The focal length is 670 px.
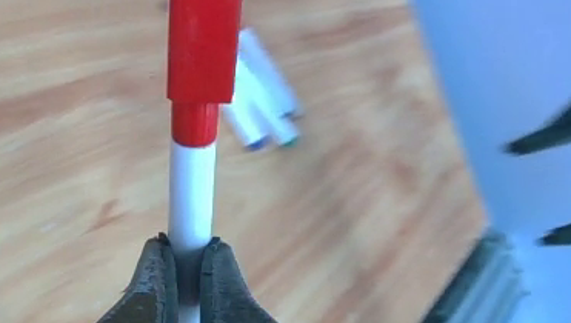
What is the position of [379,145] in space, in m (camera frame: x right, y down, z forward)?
(0.079, -0.014, 0.599)

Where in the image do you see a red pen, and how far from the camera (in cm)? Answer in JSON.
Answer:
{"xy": [193, 188], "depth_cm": 12.8}

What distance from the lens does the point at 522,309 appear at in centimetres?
79.4

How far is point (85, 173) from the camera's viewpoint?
0.326 meters

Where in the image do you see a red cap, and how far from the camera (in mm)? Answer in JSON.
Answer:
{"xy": [205, 34], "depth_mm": 114}

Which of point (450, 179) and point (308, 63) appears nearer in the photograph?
point (308, 63)

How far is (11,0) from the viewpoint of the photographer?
1.026ft

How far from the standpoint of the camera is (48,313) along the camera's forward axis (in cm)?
28.8

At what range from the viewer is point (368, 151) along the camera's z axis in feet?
1.910

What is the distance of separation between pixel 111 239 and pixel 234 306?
0.240 m

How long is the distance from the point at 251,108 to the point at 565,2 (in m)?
0.433

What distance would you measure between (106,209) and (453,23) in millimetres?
557

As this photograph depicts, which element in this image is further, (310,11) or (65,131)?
(310,11)

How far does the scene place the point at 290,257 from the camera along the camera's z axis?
0.451 m

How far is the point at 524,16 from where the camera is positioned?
74.6 centimetres

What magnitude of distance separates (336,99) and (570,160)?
343 mm

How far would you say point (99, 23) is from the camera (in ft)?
1.174

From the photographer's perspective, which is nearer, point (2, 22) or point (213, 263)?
point (213, 263)

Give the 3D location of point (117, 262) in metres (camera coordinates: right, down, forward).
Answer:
(-0.085, 0.051, 0.328)
